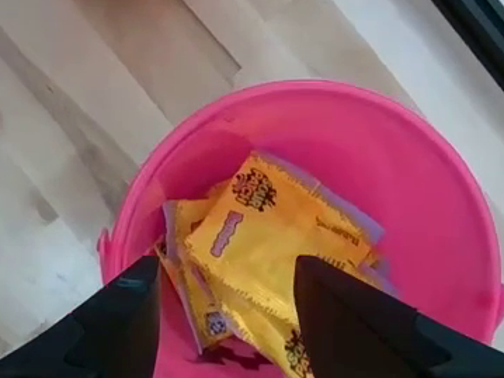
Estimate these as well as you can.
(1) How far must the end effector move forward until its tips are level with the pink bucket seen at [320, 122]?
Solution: roughly 3.7 in
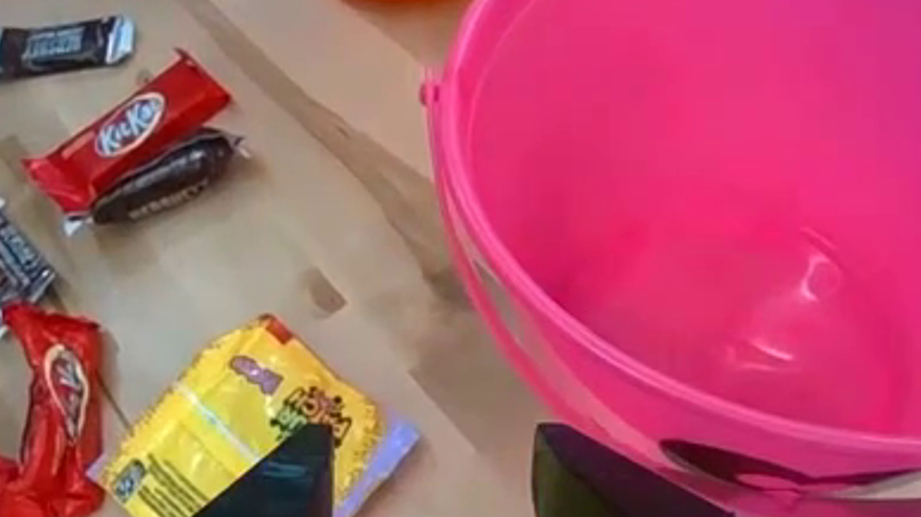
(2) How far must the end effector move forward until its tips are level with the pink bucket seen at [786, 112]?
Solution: roughly 5.1 in
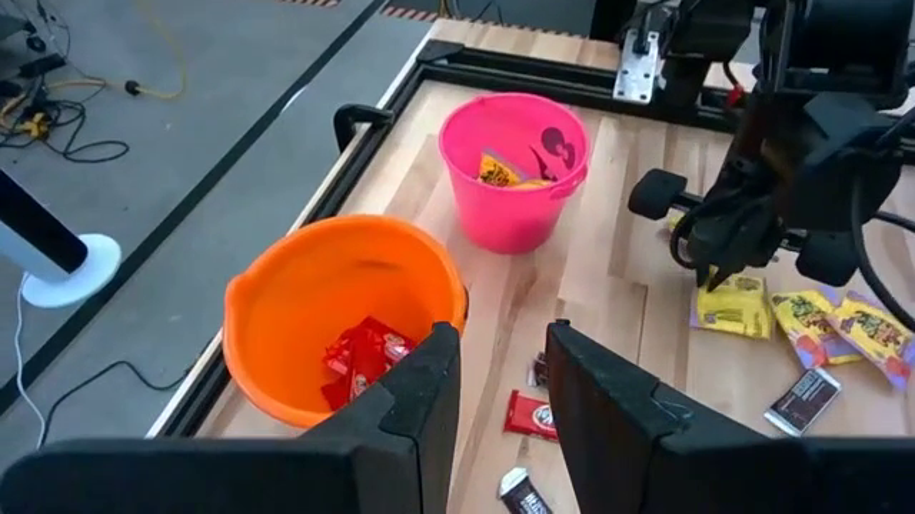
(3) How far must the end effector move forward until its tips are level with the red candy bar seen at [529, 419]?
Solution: roughly 9.1 in
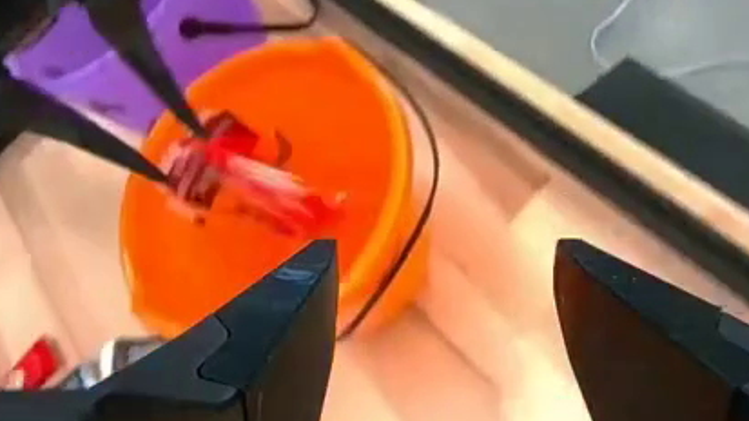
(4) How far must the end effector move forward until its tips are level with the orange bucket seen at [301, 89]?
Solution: roughly 9.8 in
